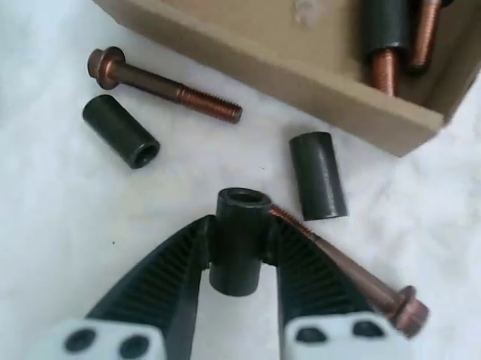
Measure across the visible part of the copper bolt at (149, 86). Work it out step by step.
Physical size: about 5.8 cm
Edges: (89, 58), (208, 115)
Size in the image = sqrt((208 - 89)^2 + (115 - 58)^2) = 132 px
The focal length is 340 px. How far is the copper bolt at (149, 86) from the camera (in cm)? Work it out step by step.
Depth = focal length * physical size / size in the image = 340 * 5.8 / 132 = 14.9 cm
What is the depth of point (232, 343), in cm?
14.2
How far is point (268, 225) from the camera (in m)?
0.121
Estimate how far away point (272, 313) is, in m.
0.142
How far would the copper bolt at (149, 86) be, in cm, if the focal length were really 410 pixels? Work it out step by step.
Depth = focal length * physical size / size in the image = 410 * 5.8 / 132 = 18.0 cm
